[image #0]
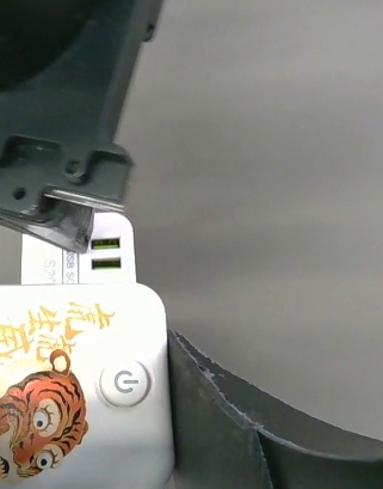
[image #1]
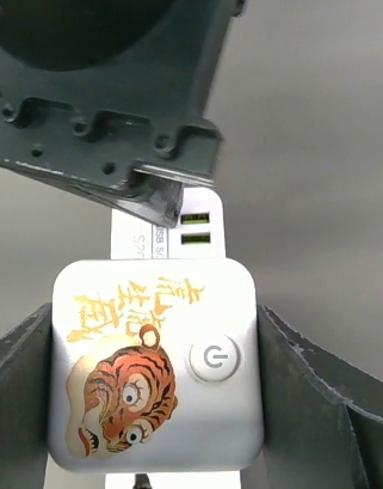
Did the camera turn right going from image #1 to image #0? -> yes
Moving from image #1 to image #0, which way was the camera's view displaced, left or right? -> right
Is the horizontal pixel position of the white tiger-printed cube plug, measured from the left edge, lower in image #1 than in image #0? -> no
